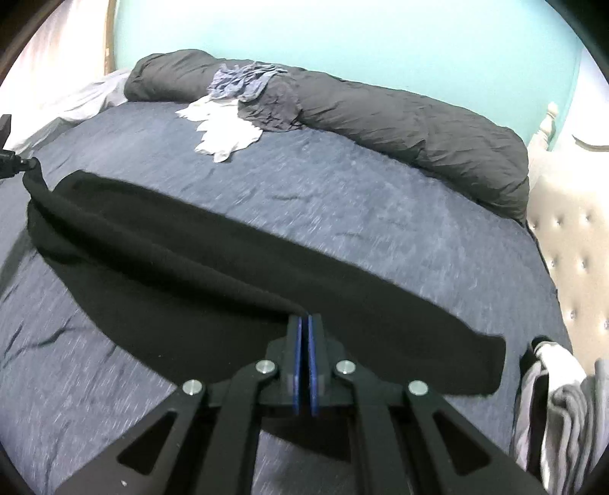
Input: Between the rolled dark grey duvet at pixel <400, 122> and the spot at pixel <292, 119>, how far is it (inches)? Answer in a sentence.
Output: A straight line from the spot at pixel <292, 119> to the rolled dark grey duvet at pixel <400, 122> would be 13.1 inches long.
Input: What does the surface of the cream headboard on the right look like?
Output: It is padded and tufted, with rows of small buttons.
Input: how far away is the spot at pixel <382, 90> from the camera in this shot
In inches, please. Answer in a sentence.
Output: The spot at pixel <382, 90> is at a depth of 23.7 inches.
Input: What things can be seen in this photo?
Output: There is a bed with a blue-grey sheet, a rolled dark grey duvet, black trousers or a similar long black garment, a small heap of crumpled cloths, a pile of folded fabric, a cream headboard and part of a robot gripper.
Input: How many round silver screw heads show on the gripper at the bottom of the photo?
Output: Four round silver screw heads show on the gripper.
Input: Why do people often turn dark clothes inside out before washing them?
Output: To help stop the colour fading.
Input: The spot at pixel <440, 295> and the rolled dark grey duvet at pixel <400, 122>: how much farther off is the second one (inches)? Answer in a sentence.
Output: Depth-wise, the rolled dark grey duvet at pixel <400, 122> exceeds the spot at pixel <440, 295> by 9.5 inches.
